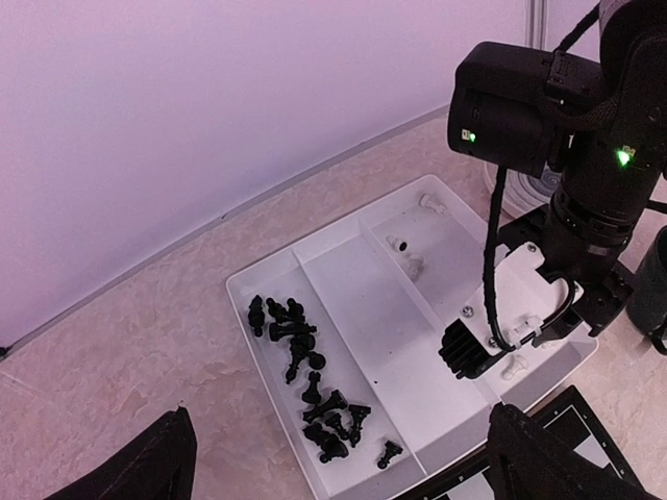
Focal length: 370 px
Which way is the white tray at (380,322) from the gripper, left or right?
right
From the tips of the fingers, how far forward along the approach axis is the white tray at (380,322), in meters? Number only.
0.222
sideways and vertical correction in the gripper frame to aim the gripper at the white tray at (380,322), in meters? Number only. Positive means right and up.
[0.045, -0.129]
